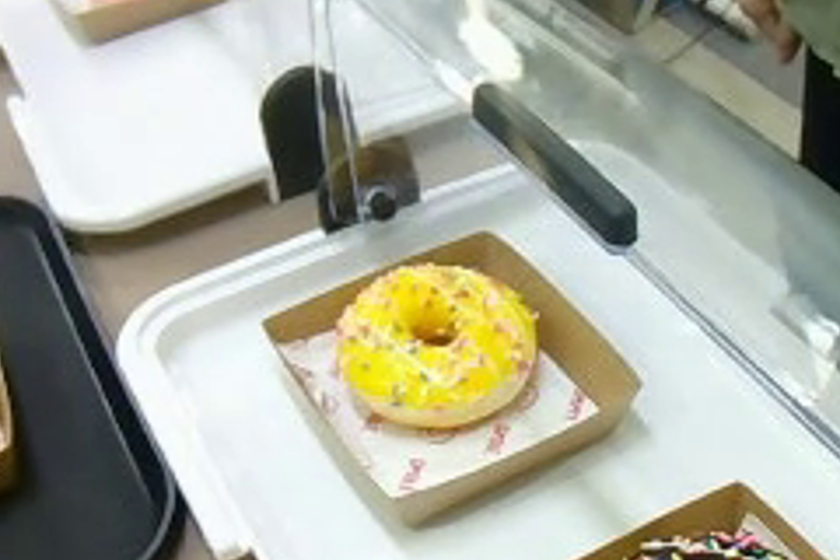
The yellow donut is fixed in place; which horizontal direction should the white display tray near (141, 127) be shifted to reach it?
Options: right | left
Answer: right
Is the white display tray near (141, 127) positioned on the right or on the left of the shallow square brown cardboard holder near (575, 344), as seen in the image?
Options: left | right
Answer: left
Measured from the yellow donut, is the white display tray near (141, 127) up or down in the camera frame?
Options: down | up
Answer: up
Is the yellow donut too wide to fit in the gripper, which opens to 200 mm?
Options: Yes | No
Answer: No
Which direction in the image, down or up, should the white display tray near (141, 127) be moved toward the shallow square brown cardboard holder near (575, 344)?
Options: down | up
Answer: down
